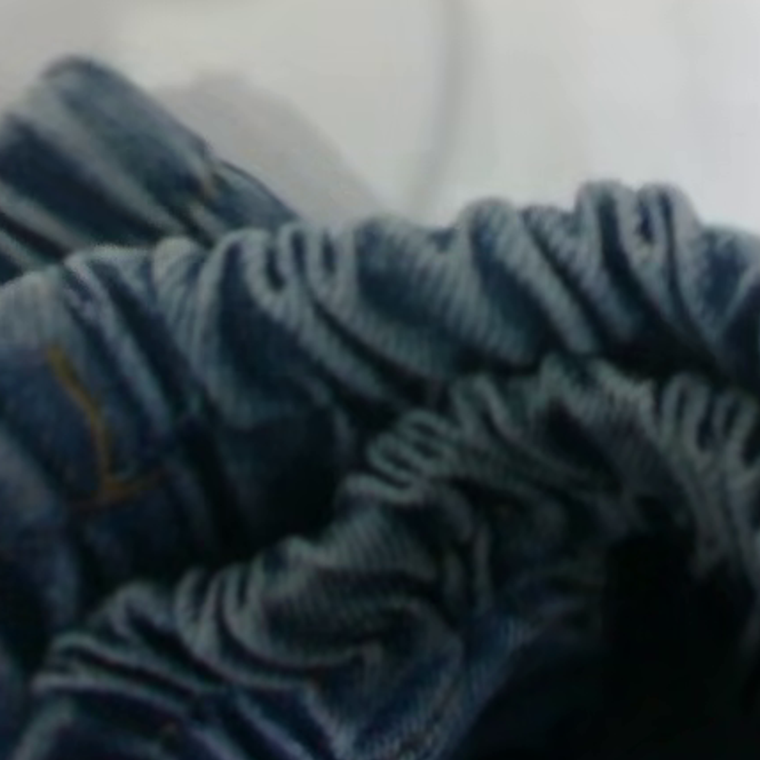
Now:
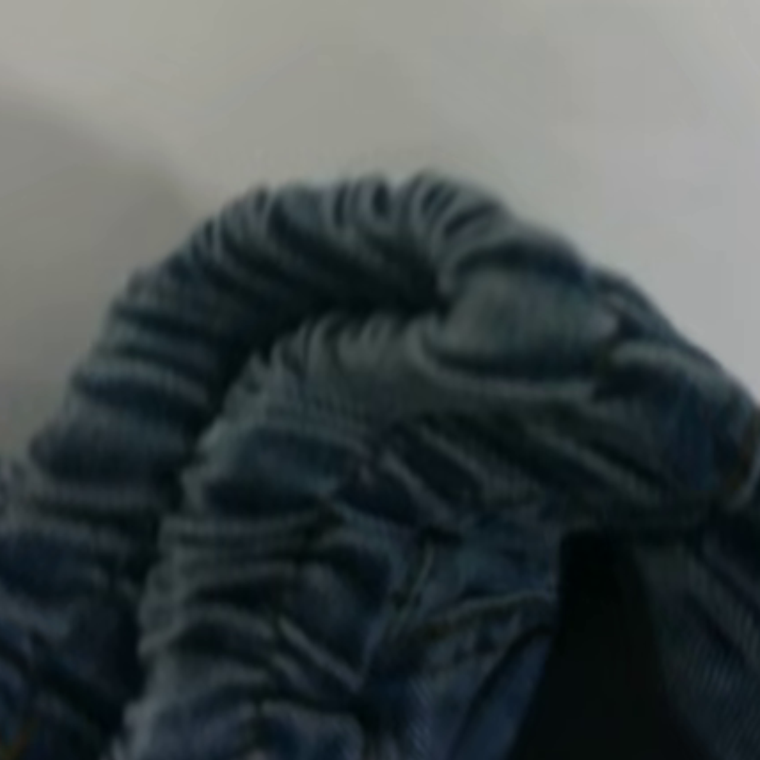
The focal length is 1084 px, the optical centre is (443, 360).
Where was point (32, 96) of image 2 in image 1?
out of view
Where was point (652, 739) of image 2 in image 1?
on the gripper
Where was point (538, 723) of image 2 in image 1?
on the gripper
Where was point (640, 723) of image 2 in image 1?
on the gripper
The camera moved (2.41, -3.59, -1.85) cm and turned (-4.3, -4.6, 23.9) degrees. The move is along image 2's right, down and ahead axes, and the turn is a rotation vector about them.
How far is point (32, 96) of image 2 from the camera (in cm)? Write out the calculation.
Match in image 1: out of view, so can't triangulate
Estimated depth ≈ 14.0 cm
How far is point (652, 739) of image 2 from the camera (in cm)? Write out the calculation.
Match in image 1: it moves with the camera, so can't triangulate
Estimated depth ≈ 8.7 cm
